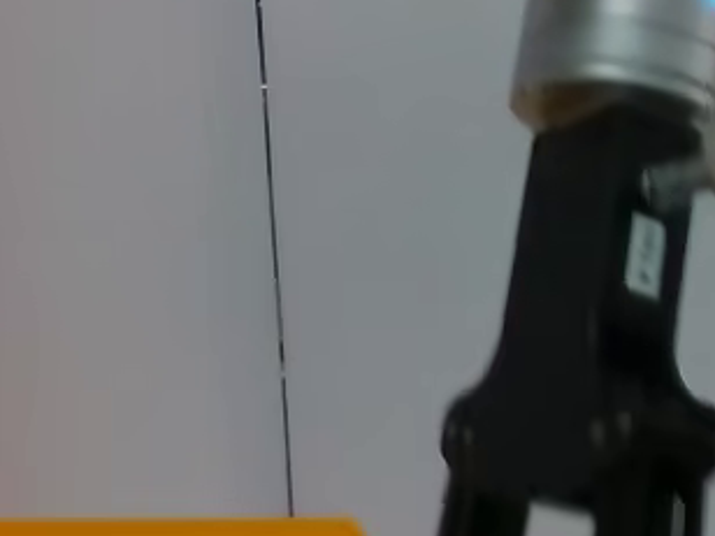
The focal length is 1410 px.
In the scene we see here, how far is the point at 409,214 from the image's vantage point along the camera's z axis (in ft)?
3.035

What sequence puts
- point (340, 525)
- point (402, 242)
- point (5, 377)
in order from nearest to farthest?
point (340, 525) → point (5, 377) → point (402, 242)

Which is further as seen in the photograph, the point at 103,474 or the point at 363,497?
the point at 363,497

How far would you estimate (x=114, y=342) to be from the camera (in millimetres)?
807

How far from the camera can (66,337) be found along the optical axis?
0.769 m

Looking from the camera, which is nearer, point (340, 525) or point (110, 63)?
point (340, 525)

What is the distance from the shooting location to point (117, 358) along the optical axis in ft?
2.652

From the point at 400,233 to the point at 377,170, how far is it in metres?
0.044

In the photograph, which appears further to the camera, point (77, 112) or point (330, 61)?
point (330, 61)

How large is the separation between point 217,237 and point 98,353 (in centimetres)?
14.3

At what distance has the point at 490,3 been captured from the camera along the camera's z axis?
899 millimetres

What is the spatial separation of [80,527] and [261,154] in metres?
0.396

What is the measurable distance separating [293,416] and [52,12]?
0.324m

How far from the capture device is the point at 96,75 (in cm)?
80.7

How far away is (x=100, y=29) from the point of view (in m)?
0.814

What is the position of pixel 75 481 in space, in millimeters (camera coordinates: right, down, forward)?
(-148, 112, 769)

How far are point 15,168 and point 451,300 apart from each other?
0.302 meters

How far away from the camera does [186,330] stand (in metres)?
0.873

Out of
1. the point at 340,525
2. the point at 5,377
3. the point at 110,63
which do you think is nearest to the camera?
the point at 340,525

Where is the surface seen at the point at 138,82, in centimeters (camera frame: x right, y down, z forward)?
(-12.9, -11.0, 84.4)

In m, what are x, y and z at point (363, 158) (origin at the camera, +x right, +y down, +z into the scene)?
(0.004, -0.072, 0.936)

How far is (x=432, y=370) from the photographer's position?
3.026 ft

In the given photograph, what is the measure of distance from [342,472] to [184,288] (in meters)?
0.172
